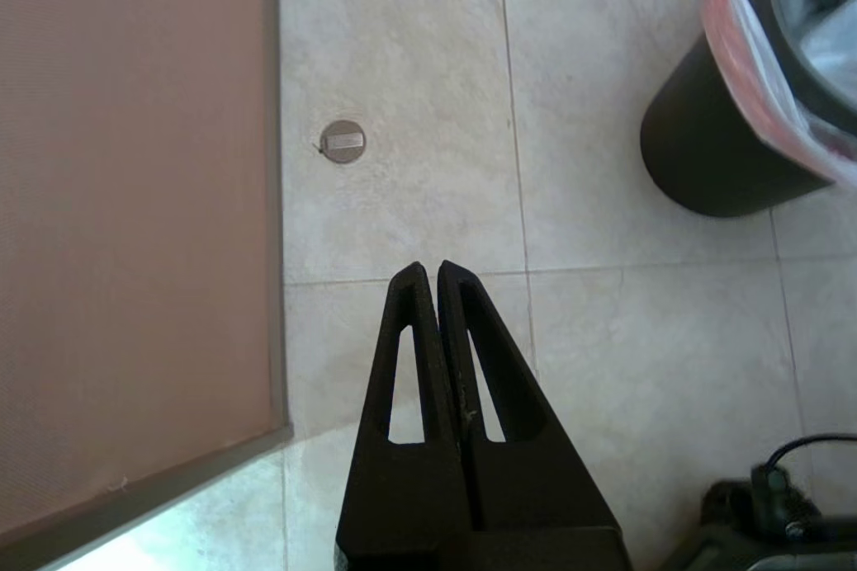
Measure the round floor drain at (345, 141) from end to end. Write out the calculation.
True span ≈ 5.8 cm
Opposite edges: (320, 141), (365, 141)
Apparent span = 365 − 320 = 45 px
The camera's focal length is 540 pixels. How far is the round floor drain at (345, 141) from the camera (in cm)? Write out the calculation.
Depth = focal length × true span ÷ apparent span = 540 × 5.8 ÷ 45 = 69.6 cm
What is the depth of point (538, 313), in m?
0.65
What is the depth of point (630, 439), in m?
0.62
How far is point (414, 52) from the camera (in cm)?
70.9
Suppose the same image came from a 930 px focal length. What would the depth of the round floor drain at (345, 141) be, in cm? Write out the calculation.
Depth = focal length × true span ÷ apparent span = 930 × 5.8 ÷ 45 = 119.9 cm
